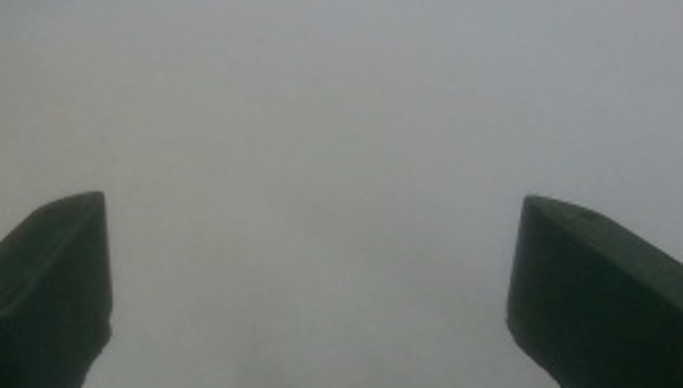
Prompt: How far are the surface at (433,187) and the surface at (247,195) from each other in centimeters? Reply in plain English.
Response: As the crow flies, the surface at (433,187) to the surface at (247,195) is 7.0 cm.

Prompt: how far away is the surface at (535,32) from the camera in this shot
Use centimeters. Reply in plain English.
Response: The photo places the surface at (535,32) at a depth of 29.1 cm.

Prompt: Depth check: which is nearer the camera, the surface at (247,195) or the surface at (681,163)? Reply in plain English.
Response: Comparing the surface at (247,195) with the surface at (681,163), the nearer to the camera is the surface at (247,195).

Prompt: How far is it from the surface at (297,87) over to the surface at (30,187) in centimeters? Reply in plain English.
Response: In the real scene, the surface at (297,87) and the surface at (30,187) are separated by 11.8 cm, point to point.

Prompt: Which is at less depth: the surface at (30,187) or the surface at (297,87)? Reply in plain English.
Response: Measured from the camera, the closer of the surface at (30,187) and the surface at (297,87) is the surface at (30,187).

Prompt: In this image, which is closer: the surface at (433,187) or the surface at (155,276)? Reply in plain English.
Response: Checking the surface at (433,187) against the surface at (155,276), the one with less depth is the surface at (155,276).

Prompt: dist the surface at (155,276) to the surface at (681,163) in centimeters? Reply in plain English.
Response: The straight-line distance between the surface at (155,276) and the surface at (681,163) is 20.6 cm.

